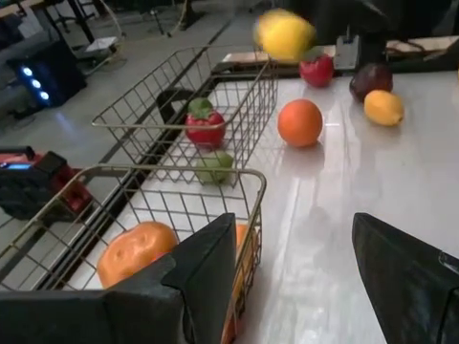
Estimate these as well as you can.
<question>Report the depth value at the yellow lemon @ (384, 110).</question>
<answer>Around 491 millimetres</answer>
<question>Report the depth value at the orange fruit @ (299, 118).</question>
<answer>Around 471 millimetres</answer>
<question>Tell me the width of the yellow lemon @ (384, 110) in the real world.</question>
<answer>Around 59 millimetres</answer>
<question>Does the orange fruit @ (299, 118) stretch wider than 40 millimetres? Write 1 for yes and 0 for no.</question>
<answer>1</answer>
